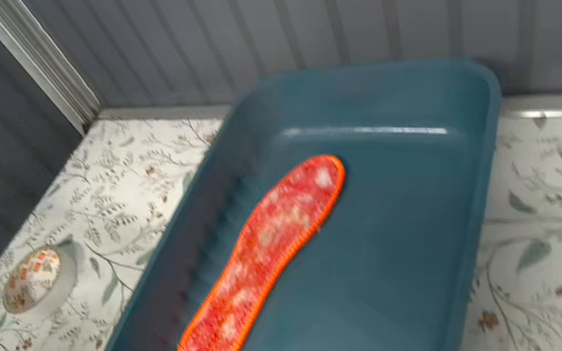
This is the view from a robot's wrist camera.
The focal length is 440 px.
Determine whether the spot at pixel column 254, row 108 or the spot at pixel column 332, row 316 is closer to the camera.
The spot at pixel column 332, row 316

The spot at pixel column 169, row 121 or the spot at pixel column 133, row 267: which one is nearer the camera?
The spot at pixel column 133, row 267

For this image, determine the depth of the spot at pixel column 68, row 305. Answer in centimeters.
Approx. 47.9 cm

